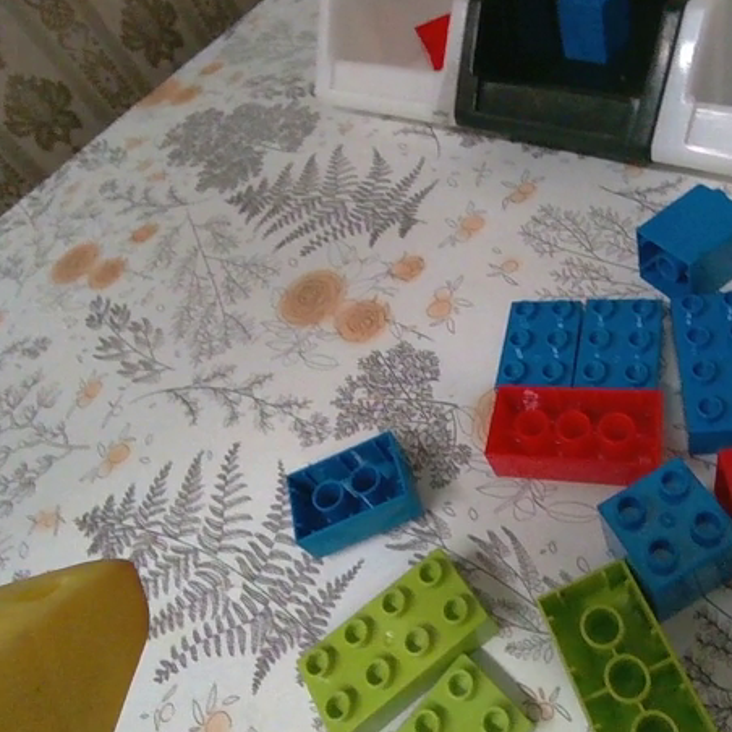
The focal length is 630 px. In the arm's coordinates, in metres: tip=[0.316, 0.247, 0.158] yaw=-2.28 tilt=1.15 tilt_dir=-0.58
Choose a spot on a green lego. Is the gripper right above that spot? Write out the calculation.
Green lego: pixel (635, 692)
Going straight down, the gripper lands at: (573, 721)
Error right in the picture ≈ 0.019 m
Error up in the picture ≈ 0.007 m
Picture right, in the arm's axes = (cos(yaw), sin(yaw)) = (cos(-2.28), sin(-2.28)) = (-0.651, -0.759)
Picture up, in the arm's axes = (-sin(yaw), cos(yaw)) = (0.759, -0.651)
Move = error right × picture right + error up × picture up = 0.019 × (-0.651, -0.759) + 0.007 × (0.759, -0.651) = (-0.007, -0.019) m
Goal = tip + move = (0.316, 0.247) + (-0.007, -0.019) = (0.309, 0.228) m
Distance to move = √((-0.007)² + (-0.019)²) = 0.02025 m
Lined up (within 0.02 m)? 0.02025 ≥ 0.02, so no
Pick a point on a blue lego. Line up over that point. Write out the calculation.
Blue lego: pixel (682, 546)
Going straight down, the gripper lands at: (573, 721)
Error right in the picture ≈ 0.041 m
Error up in the picture ≈ 0.040 m
Picture right, in the arm's axes = (cos(yaw), sin(yaw)) = (cos(-2.28), sin(-2.28)) = (-0.651, -0.759)
Picture up, in the arm's axes = (-sin(yaw), cos(yaw)) = (0.759, -0.651)
Move = error right × picture right + error up × picture up = 0.041 × (-0.651, -0.759) + 0.040 × (0.759, -0.651) = (0.004, -0.057) m
Goal = tip + move = (0.316, 0.247) + (0.004, -0.057) = (0.320, 0.190) m
Distance to move = √(0.004² + (-0.057)²) = 0.057 m
Already lined up (within 0.02 m)? 0.057 ≥ 0.02, so no
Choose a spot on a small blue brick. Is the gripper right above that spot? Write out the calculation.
Small blue brick: pixel (355, 494)
Going straight down, the gripper lands at: (573, 721)
Error right in the picture ≈ -0.074 m
Error up in the picture ≈ 0.084 m
Picture right, in the arm's axes = (cos(yaw), sin(yaw)) = (cos(-2.28), sin(-2.28)) = (-0.651, -0.759)
Picture up, in the arm's axes = (-sin(yaw), cos(yaw)) = (0.759, -0.651)
Move = error right × picture right + error up × picture up = -0.074 × (-0.651, -0.759) + 0.084 × (0.759, -0.651) = (0.112, 0.001) m
Goal = tip + move = (0.316, 0.247) + (0.112, 0.001) = (0.428, 0.248) m
Distance to move = √(0.112² + 0.001²) = 0.112 m
Lined up (within 0.02 m)? 0.112 ≥ 0.02, so no
